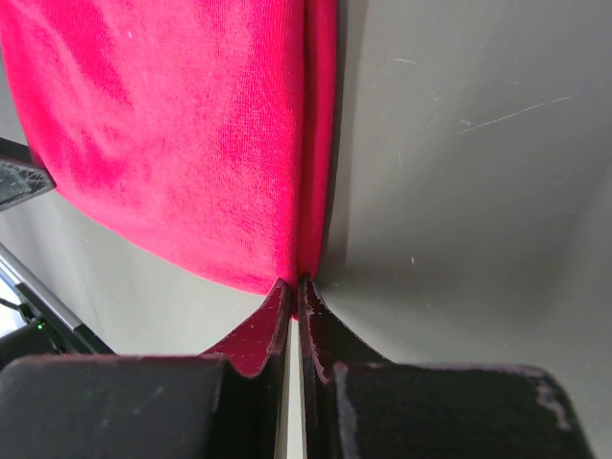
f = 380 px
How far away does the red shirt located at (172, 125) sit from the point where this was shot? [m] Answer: 0.145 m.
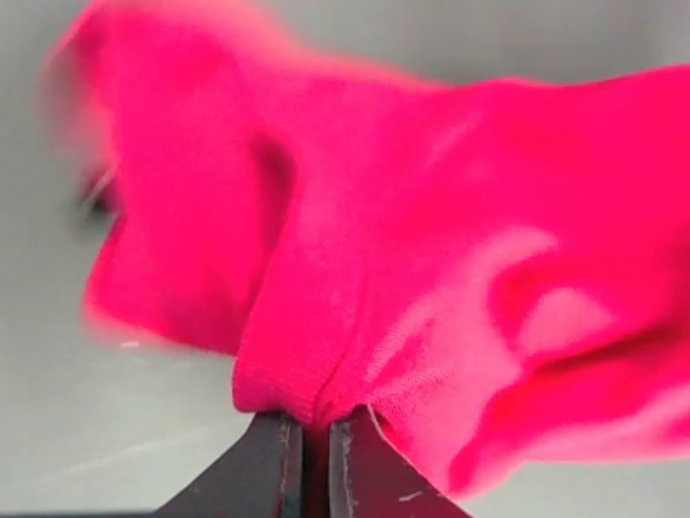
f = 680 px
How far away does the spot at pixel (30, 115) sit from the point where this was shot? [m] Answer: 0.250 m.
